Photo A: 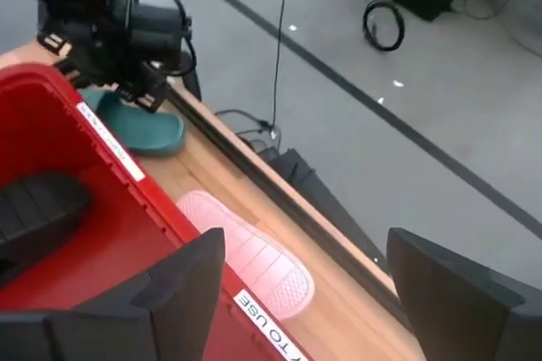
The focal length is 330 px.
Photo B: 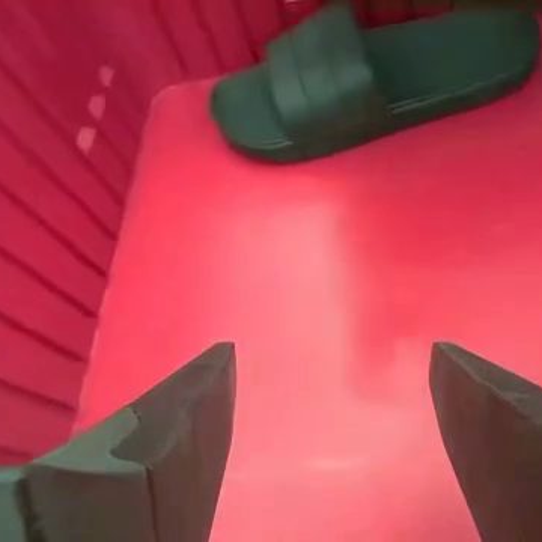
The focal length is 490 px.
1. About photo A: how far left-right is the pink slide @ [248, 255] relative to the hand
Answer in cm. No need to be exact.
left by 5cm
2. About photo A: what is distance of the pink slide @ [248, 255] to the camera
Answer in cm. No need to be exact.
~44cm
